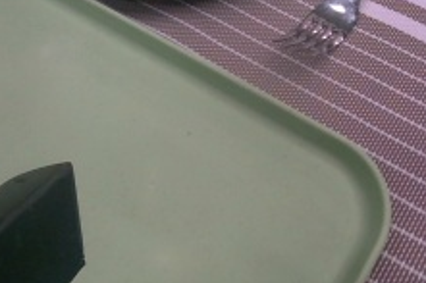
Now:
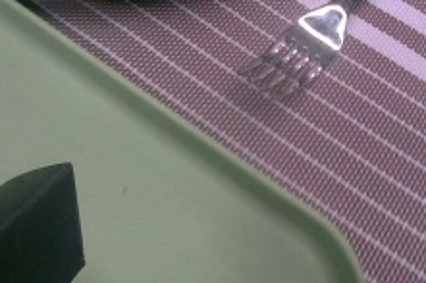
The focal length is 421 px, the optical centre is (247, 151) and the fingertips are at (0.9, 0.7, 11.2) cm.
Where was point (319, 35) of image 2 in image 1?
[337, 15]
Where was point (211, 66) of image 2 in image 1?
[250, 43]
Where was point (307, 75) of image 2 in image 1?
[330, 44]
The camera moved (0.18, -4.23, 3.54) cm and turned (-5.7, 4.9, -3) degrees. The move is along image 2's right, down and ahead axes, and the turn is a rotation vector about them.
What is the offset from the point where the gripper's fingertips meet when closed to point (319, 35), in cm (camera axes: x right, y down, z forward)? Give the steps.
Match in image 1: (337, 15)
Lens distortion: small
Corrected for the turn = (337, 15) rotated by (5.7, -4.9, 3) degrees = (311, -26)
Parallax in y = -26 − 35 = -61 px
Pixels from centre = -26 − 151 = -177 px
Depth = (focal length × move down − pixels from centre × move ahead) / parallax = (421 × (-4.23) − (-177) × 3.54) / (-61) = (-1780.83 − (-626.58)) / (-61) = -1154.25 / (-61) = 18.9 cm
Right of the camera = (x − centre x) × depth / focal length = (319 − 247) × 18.9 / 421 = 3.2 cm
Down from the camera = (y − centre y) × depth / focal length = (35 − 151) × 18.9 / 421 = -5.2 cm
Offset = (right, down, depth) − fingertips = (3.2, -5.2, 18.9) − (0.9, 0.7, 11.2) = (2.3, -5.9, 7.7) cm
Would closing now pinch that exact spot? no
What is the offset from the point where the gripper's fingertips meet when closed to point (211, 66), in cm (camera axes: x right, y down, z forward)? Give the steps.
Match in image 1: (250, 43)
Lens distortion: small
Corrected for the turn = (250, 43) rotated by (5.7, -4.9, 3) degrees = (220, -4)
Parallax in y = -4 − 66 = -70 px
Pixels from centre = -4 − 151 = -155 px
Depth = (focal length × move down − pixels from centre × move ahead) / parallax = (421 × (-4.23) − (-155) × 3.54) / (-70) = (-1780.83 − (-548.7)) / (-70) = -1232.13 / (-70) = 17.6 cm
Right of the camera = (x − centre x) × depth / focal length = (211 − 247) × 17.6 / 421 = -1.5 cm
Down from the camera = (y − centre y) × depth / focal length = (66 − 151) × 17.6 / 421 = -3.6 cm
Offset = (right, down, depth) − fingertips = (-1.5, -3.6, 17.6) − (0.9, 0.7, 11.2) = (-2.4, -4.3, 6.4) cm
Would closing now pinch that exact spot? no
